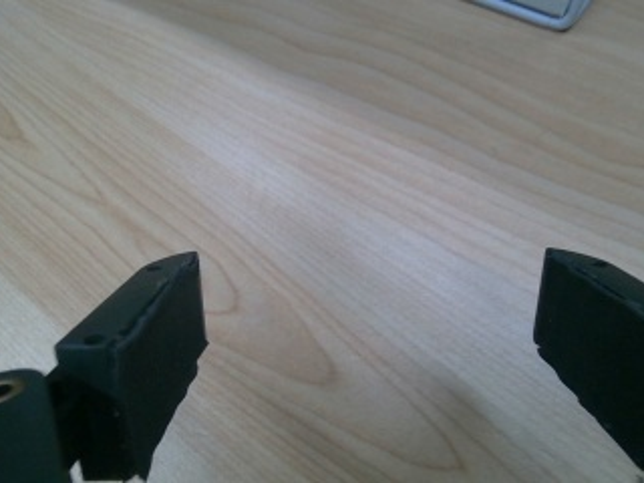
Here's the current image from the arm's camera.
Quick one: depth of point (159,180)? No need to be exact. Tell me briefly. Answer: Point (159,180) sits about 16cm away.
Judging by depth only, is point (200,168) nearer to the viewer than point (365,365)? Answer: Nope
How far does the camera sit from point (357,355)? No need to be exact. Tell me briefly. Answer: 13cm, roughly.
Could you estimate how far point (248,399) is from the camera? No need to be exact. Tell me briefly. Answer: Close to 12cm.
